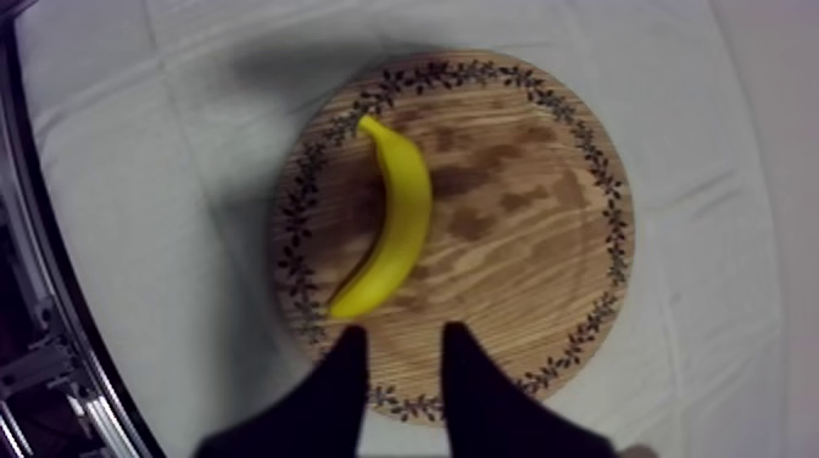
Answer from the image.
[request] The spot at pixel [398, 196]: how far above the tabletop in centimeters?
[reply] 2.8 centimetres.
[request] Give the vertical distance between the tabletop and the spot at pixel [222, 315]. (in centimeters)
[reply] 0.0 centimetres.
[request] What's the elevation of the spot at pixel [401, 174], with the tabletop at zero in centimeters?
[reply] 2.7 centimetres.
